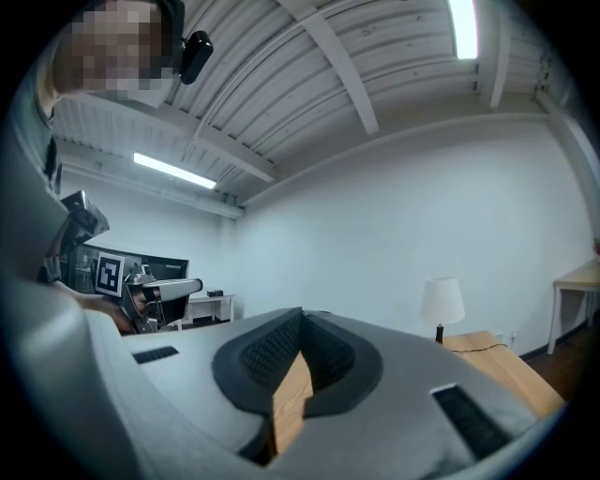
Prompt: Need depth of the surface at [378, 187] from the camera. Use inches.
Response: 53.2 in

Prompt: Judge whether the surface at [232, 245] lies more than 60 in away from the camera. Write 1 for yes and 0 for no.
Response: 1

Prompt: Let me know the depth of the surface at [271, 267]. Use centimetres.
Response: 215.8 cm

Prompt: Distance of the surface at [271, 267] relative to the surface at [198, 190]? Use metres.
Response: 2.385 m

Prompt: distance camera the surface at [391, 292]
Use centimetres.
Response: 113.4 cm

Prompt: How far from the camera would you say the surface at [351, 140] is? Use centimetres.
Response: 149.2 cm

